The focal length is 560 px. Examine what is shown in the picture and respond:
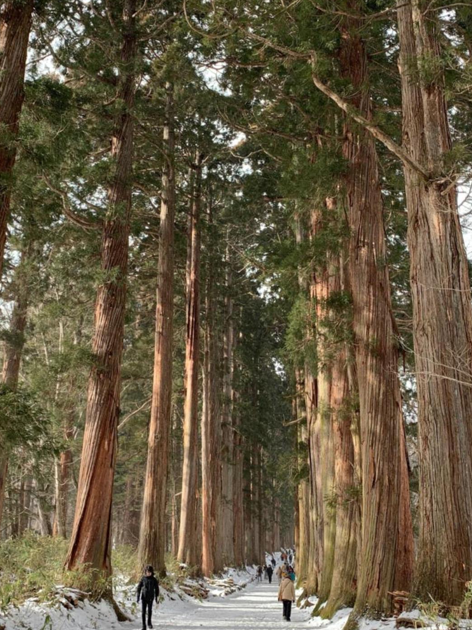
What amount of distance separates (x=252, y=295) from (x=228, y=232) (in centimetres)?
527

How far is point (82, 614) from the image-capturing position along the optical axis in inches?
343

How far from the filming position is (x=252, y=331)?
32.8 m

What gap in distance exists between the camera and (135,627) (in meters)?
9.82

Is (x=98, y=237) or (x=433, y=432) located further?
(x=98, y=237)

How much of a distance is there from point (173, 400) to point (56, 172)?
1650 centimetres

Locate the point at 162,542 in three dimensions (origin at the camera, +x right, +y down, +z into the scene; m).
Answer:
(-1.91, 5.85, 14.45)

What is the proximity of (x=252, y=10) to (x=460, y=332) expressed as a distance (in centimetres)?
642

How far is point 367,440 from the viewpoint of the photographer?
900 cm

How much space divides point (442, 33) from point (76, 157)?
6.72 metres

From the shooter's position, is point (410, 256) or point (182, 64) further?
point (182, 64)

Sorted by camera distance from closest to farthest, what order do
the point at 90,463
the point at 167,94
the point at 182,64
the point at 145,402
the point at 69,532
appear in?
the point at 90,463
the point at 182,64
the point at 167,94
the point at 145,402
the point at 69,532

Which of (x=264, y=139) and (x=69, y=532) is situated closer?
(x=264, y=139)

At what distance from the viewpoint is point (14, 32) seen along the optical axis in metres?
7.79

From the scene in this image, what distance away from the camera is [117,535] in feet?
167

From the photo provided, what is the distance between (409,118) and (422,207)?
1.26 meters

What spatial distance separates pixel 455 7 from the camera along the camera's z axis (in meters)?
8.24

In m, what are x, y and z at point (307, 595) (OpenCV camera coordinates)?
(2.14, 8.46, 17.08)

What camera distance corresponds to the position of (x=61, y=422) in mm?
14189

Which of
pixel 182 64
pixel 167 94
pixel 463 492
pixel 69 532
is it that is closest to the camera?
pixel 463 492

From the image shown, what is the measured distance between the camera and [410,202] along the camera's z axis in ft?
24.9

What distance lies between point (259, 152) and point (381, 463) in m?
10.3

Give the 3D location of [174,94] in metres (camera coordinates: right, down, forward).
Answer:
(-1.69, -6.05, 15.28)
